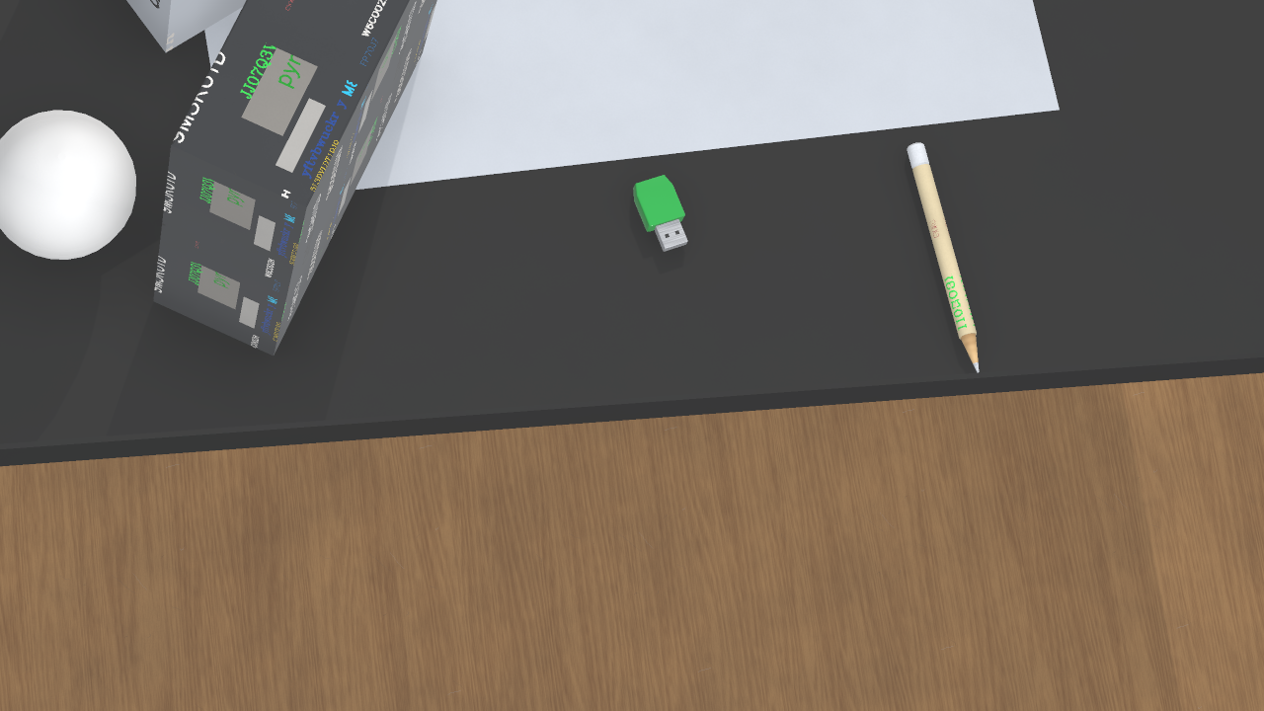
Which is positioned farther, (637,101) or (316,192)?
(637,101)

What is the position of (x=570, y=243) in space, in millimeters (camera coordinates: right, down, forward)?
(-29, -52, 1542)

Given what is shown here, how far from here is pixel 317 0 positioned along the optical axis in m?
1.35

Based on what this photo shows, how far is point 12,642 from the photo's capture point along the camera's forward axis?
2250 mm

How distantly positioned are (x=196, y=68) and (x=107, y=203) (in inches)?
4.45

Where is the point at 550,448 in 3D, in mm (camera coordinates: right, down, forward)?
(-58, 67, 2364)

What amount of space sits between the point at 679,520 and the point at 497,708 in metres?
0.19

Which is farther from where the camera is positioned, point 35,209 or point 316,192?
point 35,209

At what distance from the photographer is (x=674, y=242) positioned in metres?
1.54

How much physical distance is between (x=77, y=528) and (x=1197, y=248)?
3.171ft

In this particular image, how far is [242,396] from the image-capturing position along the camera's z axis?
4.887ft

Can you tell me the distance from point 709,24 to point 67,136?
327 millimetres

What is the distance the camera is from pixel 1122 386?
245.8cm

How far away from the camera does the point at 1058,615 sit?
239.0 cm

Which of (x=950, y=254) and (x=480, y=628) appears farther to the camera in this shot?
(x=480, y=628)

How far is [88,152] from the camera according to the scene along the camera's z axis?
144.6 centimetres

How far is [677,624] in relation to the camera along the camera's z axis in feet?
7.67
